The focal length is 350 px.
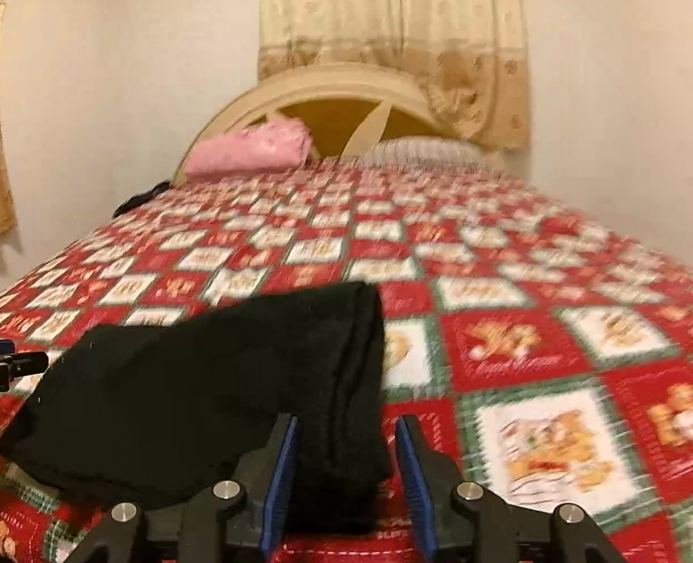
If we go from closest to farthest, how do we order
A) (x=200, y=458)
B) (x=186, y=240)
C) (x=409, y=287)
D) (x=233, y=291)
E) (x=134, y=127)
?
(x=200, y=458) → (x=409, y=287) → (x=233, y=291) → (x=186, y=240) → (x=134, y=127)

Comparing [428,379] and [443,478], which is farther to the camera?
[428,379]

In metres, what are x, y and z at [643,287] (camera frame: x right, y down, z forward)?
(0.358, -0.009, 0.310)

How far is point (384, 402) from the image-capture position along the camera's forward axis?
0.18 meters

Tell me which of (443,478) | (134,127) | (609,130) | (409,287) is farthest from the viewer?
(134,127)

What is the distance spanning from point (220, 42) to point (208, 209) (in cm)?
142.3

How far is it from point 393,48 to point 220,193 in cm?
126.7

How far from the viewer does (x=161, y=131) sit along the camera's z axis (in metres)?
1.81

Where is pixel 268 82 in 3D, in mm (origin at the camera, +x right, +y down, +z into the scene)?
(-413, -1105, 1666)

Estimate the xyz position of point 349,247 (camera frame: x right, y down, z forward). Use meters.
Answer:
(0.005, -0.050, 0.512)

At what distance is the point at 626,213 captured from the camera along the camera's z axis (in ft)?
5.43

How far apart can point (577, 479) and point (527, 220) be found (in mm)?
675

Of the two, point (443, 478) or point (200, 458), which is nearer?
point (443, 478)

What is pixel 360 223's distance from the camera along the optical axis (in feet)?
2.06

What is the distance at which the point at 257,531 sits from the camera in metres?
0.06

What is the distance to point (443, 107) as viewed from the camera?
162.5cm

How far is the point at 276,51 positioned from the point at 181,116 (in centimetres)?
67.9

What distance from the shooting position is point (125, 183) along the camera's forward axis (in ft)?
6.36

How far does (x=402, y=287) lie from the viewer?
0.34 m

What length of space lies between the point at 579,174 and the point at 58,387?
2252 millimetres

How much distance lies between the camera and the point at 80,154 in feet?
5.14

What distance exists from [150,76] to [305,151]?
1.25 m

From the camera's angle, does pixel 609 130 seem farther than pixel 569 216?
Yes
